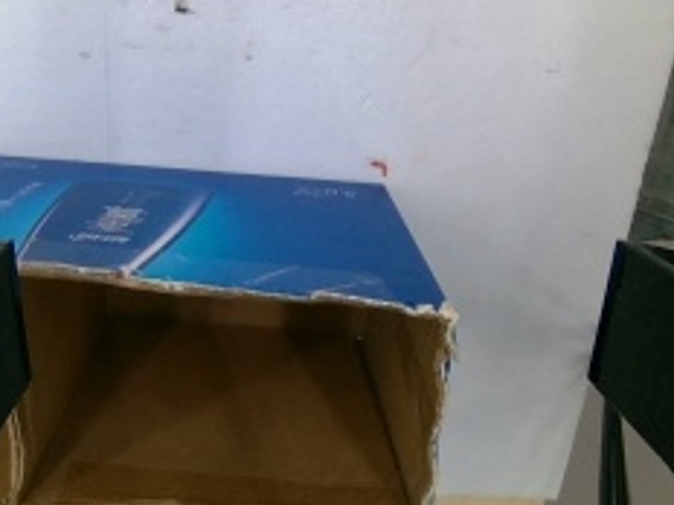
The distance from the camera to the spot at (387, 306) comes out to 20.1cm.
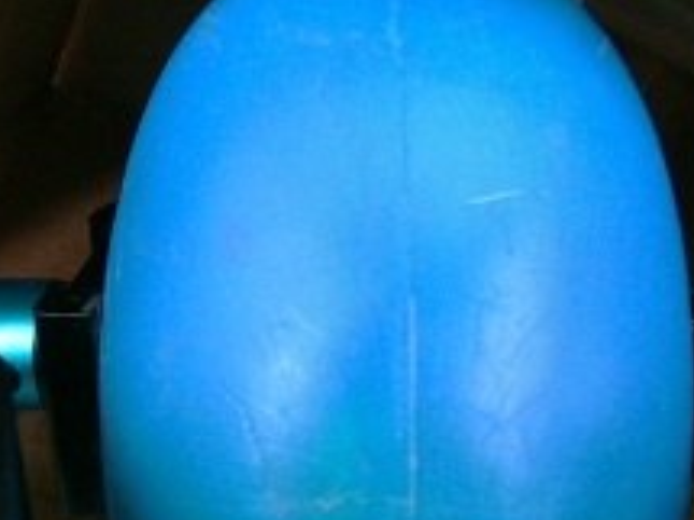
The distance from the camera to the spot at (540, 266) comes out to 6.5cm.
